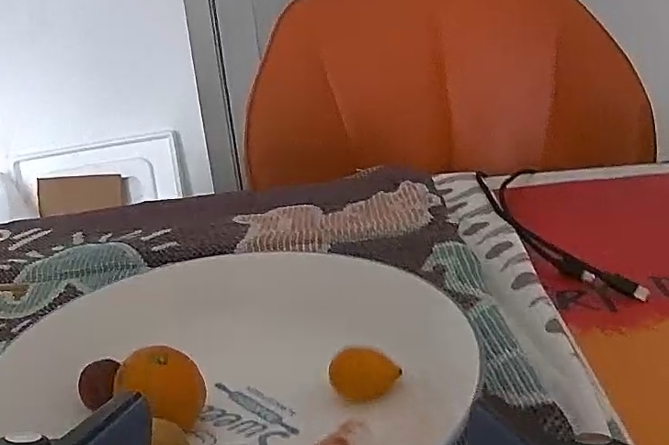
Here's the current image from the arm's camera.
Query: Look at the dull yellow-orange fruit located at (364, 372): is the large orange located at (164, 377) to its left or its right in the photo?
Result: left
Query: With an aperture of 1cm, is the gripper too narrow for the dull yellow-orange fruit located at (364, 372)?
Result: yep
